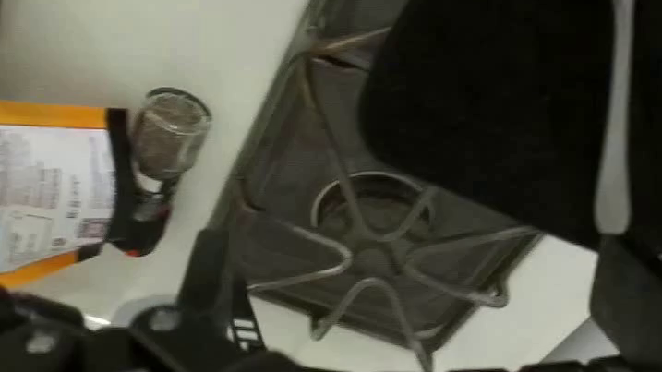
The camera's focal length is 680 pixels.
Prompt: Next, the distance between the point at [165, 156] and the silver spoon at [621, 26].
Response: 26.0 centimeters

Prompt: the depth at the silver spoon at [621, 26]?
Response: 26.9 centimeters

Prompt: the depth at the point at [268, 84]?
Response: 42.3 centimeters

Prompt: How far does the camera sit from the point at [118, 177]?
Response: 41.3 centimeters

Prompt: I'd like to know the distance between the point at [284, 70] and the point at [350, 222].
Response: 12.0 centimeters

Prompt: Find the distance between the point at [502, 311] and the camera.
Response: 52.2 centimeters

